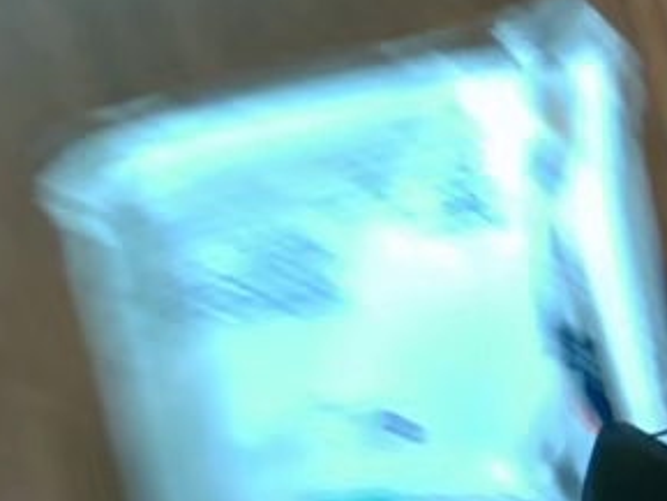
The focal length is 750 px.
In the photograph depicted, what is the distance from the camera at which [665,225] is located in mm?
145

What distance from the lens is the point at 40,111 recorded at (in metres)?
0.12

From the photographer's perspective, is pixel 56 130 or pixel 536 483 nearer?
pixel 56 130

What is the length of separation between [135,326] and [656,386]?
3.72 inches

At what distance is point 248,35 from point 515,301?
0.220ft

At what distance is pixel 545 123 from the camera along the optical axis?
138mm

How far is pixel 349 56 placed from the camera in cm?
13.1

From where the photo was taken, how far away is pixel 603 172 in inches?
5.56

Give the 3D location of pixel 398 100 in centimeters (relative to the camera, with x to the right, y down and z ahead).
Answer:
(1.1, -2.7, 13.3)

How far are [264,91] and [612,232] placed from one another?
0.07 meters

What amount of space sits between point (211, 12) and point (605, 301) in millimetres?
87

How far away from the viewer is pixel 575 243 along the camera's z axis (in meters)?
0.14

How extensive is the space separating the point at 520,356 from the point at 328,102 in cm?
5.7

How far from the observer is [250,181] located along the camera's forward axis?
0.426 feet

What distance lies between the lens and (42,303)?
0.414 feet

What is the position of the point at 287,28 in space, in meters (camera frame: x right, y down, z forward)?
(-0.008, -0.039, 0.128)

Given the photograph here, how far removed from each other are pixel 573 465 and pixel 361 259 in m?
0.05

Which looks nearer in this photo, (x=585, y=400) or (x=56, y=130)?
(x=56, y=130)

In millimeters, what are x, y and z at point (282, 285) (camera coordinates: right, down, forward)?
(-9, 6, 133)

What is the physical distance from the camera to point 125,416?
13.1cm
